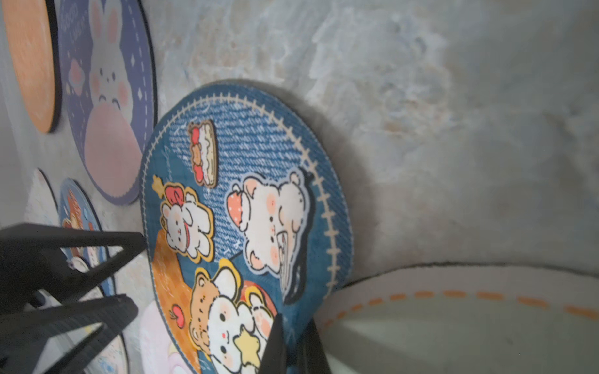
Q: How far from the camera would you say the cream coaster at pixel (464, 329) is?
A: 6.6 centimeters
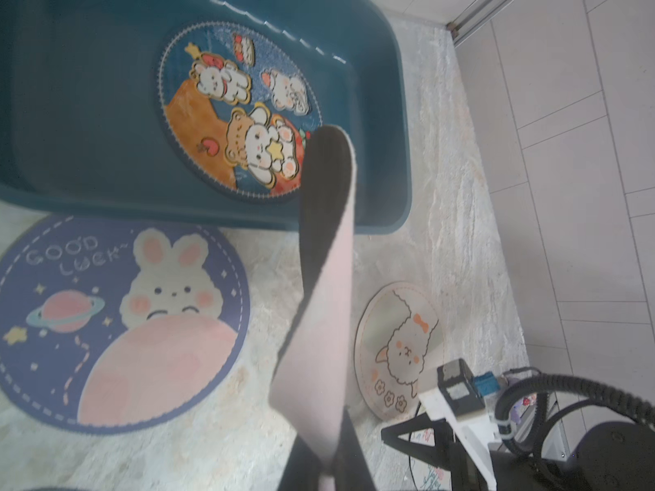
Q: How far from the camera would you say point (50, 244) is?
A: 20.0 centimeters
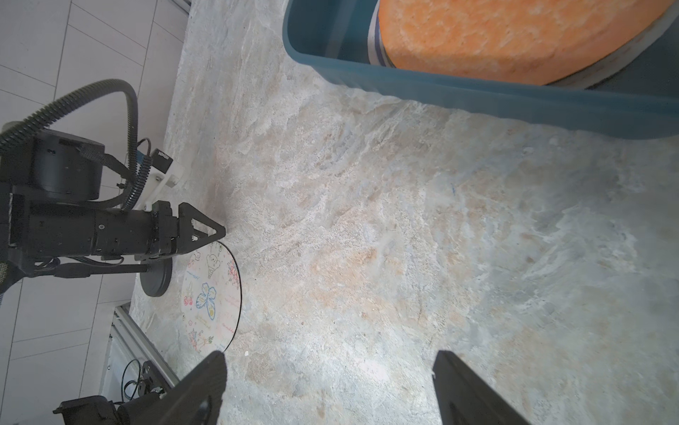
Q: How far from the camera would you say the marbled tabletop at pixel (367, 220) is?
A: 27.1 centimeters
